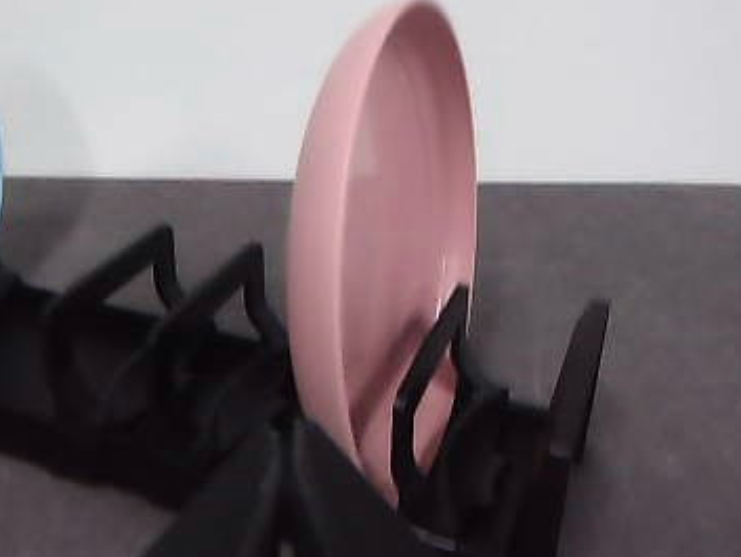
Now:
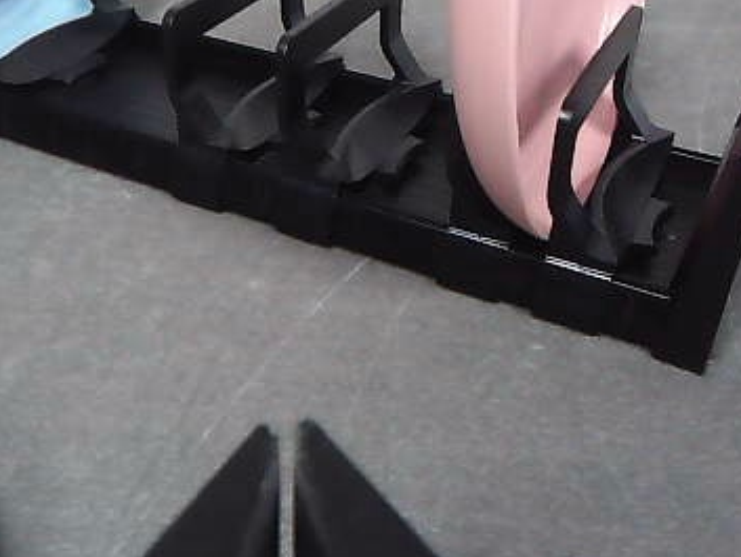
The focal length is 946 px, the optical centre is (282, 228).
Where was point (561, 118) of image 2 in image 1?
[396, 406]
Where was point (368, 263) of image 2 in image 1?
hidden
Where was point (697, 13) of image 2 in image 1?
[534, 251]
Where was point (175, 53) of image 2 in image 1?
[51, 340]
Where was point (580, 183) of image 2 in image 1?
[424, 452]
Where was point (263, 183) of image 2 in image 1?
[136, 460]
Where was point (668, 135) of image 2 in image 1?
[502, 392]
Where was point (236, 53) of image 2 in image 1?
[113, 316]
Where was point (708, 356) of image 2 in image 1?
out of view
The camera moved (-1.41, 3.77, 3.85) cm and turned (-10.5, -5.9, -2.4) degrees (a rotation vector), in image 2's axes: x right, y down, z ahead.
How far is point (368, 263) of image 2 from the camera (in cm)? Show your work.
Same point in image 1: hidden, so can't triangulate
Depth ≈ 35.8 cm
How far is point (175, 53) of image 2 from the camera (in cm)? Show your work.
Same point in image 1: (51, 340)
Lens distortion: small
With the camera's turn undone = (51, 340) rotated by (10.5, 5.9, 2.4) degrees = (152, 158)
Disparity in y = 158 − 53 = 105 px
Pixels from centre = 158 − 228 = -70 px
Depth = (focal length × move down − pixels from centre × move ahead) ÷ disparity = (946 × 3.77 − (-70) × 3.85) ÷ 105 = (3566.42 − (-269.5)) ÷ 105 = 3835.92 ÷ 105 = 36.5 cm
